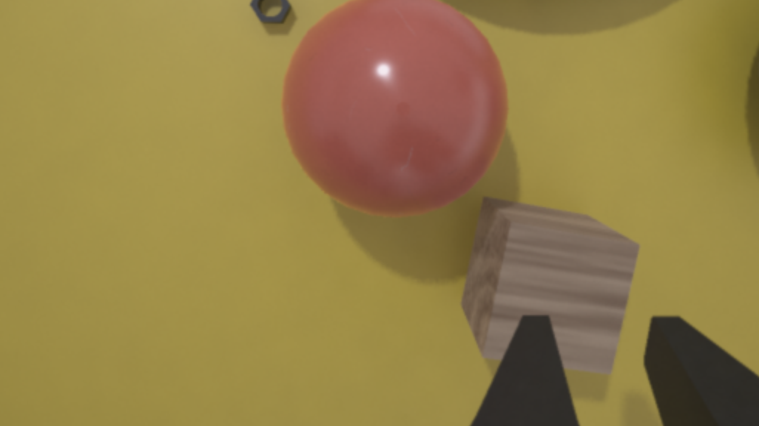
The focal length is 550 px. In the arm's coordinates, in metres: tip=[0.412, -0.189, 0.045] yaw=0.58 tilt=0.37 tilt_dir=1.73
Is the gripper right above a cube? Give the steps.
Cube: pixel (549, 280)
Spot straight below the gripper: (553, 290)
Offset right in the image ≈ -0.001 m
Offset up in the image ≈ 0.003 m
Image right, in the arm's axes = (cos(yaw), sin(yaw)) = (cos(0.58), sin(0.58)) = (0.836, 0.548)
Image up, in the arm's axes = (-sin(yaw), cos(yaw)) = (-0.548, 0.836)
Move = offset right × image right + offset up × image up = -0.001 × (0.836, 0.548) + 0.003 × (-0.548, 0.836) = (-0.002, 0.002) m
Goal = tip + move = (0.412, -0.189) + (-0.002, 0.002) = (0.410, -0.187) m
Length of the move = √((-0.002)² + 0.002²) = 0.003 m
Lined up (within 0.02 m)? 0.003 < 0.02, so yes
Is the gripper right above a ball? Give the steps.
Ball: pixel (394, 104)
Spot straight below the gripper: (553, 290)
Offset right in the image ≈ -0.042 m
Offset up in the image ≈ 0.049 m
Image right, in the arm's axes = (cos(yaw), sin(yaw)) = (cos(0.58), sin(0.58)) = (0.836, 0.548)
Image up, in the arm's axes = (-sin(yaw), cos(yaw)) = (-0.548, 0.836)
Move = offset right × image right + offset up × image up = -0.042 × (0.836, 0.548) + 0.049 × (-0.548, 0.836) = (-0.062, 0.018) m
Goal = tip + move = (0.412, -0.189) + (-0.062, 0.018) = (0.350, -0.171) m
Length of the move = √((-0.062)² + 0.018²) = 0.065 m
Lined up (within 0.02 m)? 0.065 ≥ 0.02, so no
